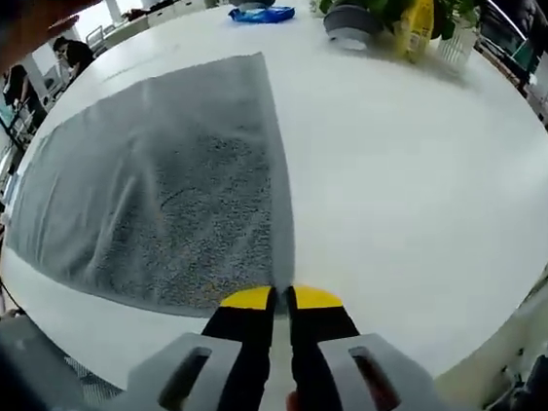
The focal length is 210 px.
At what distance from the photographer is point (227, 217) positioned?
0.484ft

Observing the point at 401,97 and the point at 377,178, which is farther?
the point at 401,97

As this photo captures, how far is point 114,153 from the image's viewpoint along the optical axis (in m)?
0.188

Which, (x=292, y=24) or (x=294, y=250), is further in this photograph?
(x=292, y=24)

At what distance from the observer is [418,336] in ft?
0.326

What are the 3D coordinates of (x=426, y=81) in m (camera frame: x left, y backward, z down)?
(-0.260, -0.228, -0.206)

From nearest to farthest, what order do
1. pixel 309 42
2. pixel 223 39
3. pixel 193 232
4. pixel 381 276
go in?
1. pixel 381 276
2. pixel 193 232
3. pixel 309 42
4. pixel 223 39

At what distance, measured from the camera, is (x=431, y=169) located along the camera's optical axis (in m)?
0.155

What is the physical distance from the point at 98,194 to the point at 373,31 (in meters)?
0.466

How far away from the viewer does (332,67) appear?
233 mm

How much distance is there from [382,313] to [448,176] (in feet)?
0.488

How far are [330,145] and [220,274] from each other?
0.137m

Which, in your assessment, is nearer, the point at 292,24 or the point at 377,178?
the point at 377,178

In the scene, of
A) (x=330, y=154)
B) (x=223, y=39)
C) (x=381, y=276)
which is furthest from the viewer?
(x=223, y=39)

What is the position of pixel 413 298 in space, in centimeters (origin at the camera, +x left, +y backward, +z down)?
(-10.0, -11.3, 6.9)

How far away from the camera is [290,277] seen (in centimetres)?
12.8

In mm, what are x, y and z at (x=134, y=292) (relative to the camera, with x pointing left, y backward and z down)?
(110, -125, 70)

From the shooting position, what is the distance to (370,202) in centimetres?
14.6

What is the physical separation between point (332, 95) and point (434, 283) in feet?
0.698

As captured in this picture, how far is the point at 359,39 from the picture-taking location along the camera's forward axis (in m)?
0.250

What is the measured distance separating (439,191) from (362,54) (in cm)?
27.3

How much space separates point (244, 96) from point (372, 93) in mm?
155

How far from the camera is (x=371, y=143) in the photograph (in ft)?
0.560
